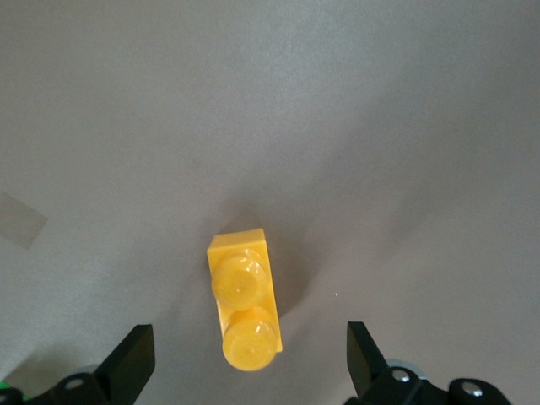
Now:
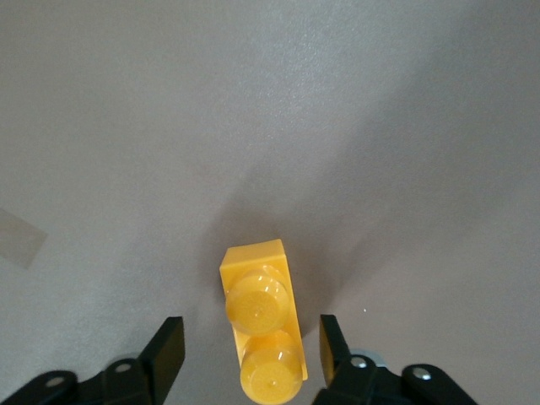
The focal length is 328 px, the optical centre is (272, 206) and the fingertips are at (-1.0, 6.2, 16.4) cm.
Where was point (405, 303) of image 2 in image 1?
[373, 289]
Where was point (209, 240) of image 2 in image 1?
[198, 227]
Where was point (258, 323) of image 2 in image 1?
[239, 298]
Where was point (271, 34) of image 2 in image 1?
[259, 43]
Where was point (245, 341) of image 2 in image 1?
[227, 314]
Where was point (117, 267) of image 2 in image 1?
[112, 250]
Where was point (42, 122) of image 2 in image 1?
[46, 115]
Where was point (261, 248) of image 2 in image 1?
[244, 235]
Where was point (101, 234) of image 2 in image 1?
[98, 219]
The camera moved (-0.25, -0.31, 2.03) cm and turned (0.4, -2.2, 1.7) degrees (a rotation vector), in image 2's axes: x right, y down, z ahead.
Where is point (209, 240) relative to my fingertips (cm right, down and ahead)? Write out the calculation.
Same point in image 1: (198, 227)
Lens distortion: small
Without the rotation = (198, 227) rotated by (-0.4, 2.2, -1.7) degrees = (212, 231)
Parallax in y = 231 − 240 = -9 px, too small to triangulate
Estimated depth ≈ 18.4 cm
Right of the camera = (x − centre x) × depth ÷ focal length = (209 − 272) × 18.4 ÷ 328 = -3.5 cm
Down from the camera = (y − centre y) × depth ÷ focal length = (240 − 206) × 18.4 ÷ 328 = 1.9 cm
From the fingertips = (right, down, depth) − fingertips = (-3.5, 1.9, 18.4) − (-1.0, 6.2, 16.4) = (-2.5, -4.3, 2.0) cm
Would closing now pinch that exact spot? no
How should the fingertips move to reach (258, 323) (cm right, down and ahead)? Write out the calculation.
Same point in image 1: (239, 298)
Lens distortion: small
Without the rotation = (239, 298) rotated by (-0.4, 2.2, -1.7) degrees = (254, 301)
Parallax in y = 301 − 323 = -22 px
Pixels from centre = 301 − 206 = 95 px
Depth = (focal length × move down − pixels from centre × move ahead) ÷ parallax = (328 × (-0.31) − 95 × 2.03) ÷ (-22) = (-101.68 − 192.85) ÷ (-22) = -294.53 ÷ (-22) = 13.4 cm
Right of the camera = (x − centre x) × depth ÷ focal length = (258 − 272) × 13.4 ÷ 328 = -0.6 cm
Down from the camera = (y − centre y) × depth ÷ focal length = (323 − 206) × 13.4 ÷ 328 = 4.8 cm
From the fingertips = (right, down, depth) − fingertips = (-0.6, 4.8, 13.4) − (-1.0, 6.2, 16.4) = (0.4, -1.4, -3.0) cm
Would closing now pinch that exact spot? maybe
